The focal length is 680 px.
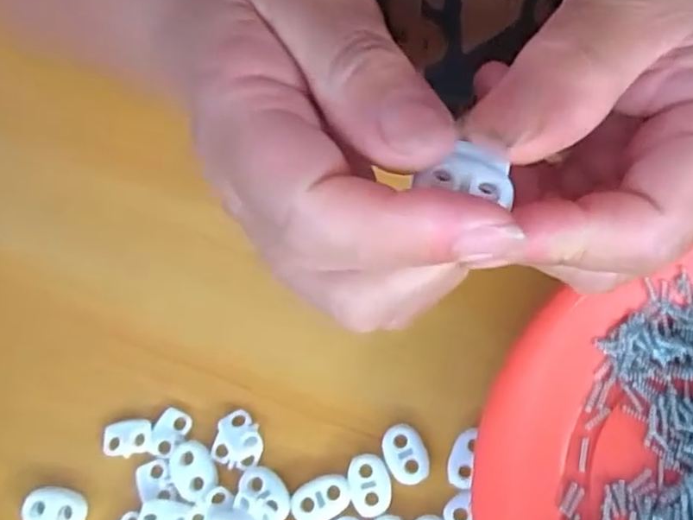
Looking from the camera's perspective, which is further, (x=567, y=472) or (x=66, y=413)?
(x=66, y=413)

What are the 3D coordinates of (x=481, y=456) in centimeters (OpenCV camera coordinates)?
(4.7, 6.8, 22.7)

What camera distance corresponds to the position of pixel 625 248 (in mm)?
135

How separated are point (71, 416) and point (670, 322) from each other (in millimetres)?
235

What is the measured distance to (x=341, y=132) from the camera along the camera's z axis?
0.148 meters

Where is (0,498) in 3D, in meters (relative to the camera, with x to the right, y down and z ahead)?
(-0.125, 0.088, 0.266)

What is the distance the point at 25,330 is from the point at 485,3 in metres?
0.218

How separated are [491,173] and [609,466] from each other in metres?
0.152

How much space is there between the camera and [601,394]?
24.9cm

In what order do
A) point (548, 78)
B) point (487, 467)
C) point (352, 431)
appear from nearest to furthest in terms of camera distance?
1. point (548, 78)
2. point (487, 467)
3. point (352, 431)

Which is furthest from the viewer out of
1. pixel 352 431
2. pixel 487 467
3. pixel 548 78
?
pixel 352 431

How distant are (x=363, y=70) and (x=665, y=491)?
0.189m

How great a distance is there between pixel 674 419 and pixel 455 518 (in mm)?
91

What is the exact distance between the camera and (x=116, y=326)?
28.6 cm

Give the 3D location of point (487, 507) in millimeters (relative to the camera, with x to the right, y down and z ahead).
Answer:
(48, 85, 222)

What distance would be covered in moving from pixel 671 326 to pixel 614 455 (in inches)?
2.17

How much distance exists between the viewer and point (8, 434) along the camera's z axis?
0.277m

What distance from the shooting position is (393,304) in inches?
5.84

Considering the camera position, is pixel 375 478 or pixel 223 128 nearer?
pixel 223 128

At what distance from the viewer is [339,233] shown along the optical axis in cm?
13.2

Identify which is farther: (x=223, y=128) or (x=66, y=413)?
(x=66, y=413)

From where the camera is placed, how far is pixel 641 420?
0.795 ft

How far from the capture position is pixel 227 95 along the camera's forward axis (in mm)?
148
